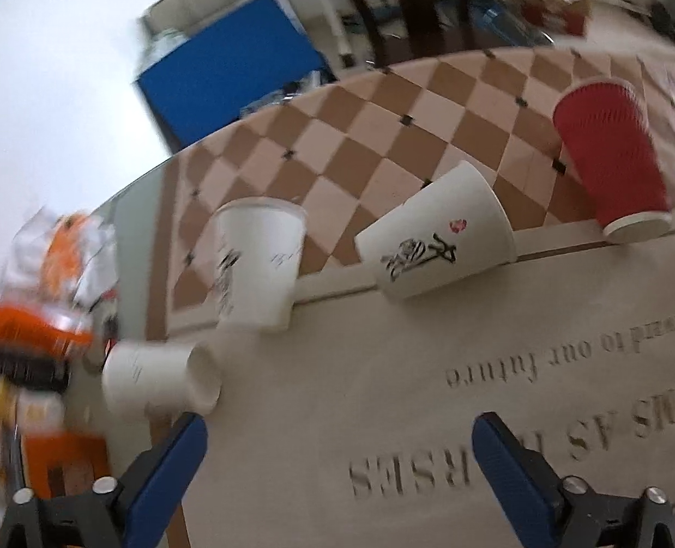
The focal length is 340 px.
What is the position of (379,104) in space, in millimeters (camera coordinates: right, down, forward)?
(43, -176, 312)

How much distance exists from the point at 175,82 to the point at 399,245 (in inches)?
33.99

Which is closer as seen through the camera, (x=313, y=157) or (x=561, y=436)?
(x=561, y=436)

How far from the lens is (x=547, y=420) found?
179 mm

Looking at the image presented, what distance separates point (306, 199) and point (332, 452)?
214 mm

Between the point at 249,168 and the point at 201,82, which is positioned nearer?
the point at 249,168

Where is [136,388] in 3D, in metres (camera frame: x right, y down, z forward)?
(-0.160, 0.086, 0.220)

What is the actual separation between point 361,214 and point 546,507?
0.806 ft

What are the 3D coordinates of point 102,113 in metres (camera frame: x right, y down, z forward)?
(-0.531, -0.394, 0.566)

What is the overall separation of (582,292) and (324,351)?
20.1 cm

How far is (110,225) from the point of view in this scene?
1.341ft

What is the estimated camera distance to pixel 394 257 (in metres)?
0.197

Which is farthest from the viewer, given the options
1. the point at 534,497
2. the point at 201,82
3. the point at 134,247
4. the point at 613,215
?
the point at 201,82

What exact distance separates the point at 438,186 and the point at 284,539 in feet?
0.925

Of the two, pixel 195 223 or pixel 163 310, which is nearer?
pixel 163 310

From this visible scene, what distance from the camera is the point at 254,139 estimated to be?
1.153 ft

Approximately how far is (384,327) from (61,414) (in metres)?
0.432

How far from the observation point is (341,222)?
279mm

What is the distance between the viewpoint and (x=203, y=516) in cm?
22.8

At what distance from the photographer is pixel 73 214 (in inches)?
15.02

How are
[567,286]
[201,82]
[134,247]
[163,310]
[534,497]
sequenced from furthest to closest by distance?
[201,82]
[134,247]
[163,310]
[567,286]
[534,497]

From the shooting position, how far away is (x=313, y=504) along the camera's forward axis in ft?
0.680

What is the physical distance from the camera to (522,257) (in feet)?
0.728
